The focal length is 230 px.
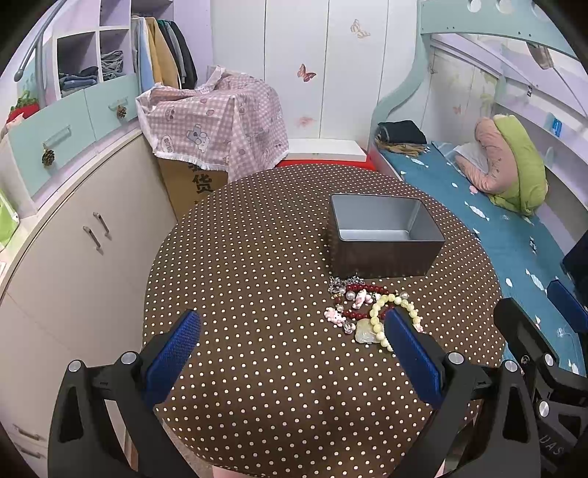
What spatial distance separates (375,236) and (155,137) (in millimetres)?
976

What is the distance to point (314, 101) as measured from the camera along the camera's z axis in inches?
54.64

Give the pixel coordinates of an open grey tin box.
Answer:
(384, 235)

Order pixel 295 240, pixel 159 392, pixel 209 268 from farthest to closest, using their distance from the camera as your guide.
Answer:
pixel 295 240 → pixel 209 268 → pixel 159 392

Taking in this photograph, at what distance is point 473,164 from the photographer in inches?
43.74

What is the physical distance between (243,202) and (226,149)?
1.819 feet

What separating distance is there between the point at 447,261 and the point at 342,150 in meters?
1.282

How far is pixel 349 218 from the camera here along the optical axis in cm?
33.7

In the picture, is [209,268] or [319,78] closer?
[209,268]

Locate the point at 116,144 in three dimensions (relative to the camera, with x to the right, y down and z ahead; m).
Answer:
(-0.725, -0.397, 0.659)

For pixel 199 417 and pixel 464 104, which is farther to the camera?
pixel 464 104

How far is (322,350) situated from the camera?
0.719ft

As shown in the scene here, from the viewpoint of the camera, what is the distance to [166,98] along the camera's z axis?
0.793 m

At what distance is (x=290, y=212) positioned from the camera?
389mm

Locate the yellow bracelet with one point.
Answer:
(389, 305)

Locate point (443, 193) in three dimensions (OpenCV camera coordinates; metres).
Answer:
(0.794, -0.252, 1.009)

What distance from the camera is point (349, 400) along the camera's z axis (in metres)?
0.177

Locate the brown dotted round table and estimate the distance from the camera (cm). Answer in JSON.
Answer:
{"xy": [257, 257], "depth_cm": 31.4}

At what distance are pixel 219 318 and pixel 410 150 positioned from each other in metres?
1.540

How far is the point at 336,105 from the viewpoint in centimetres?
140.7
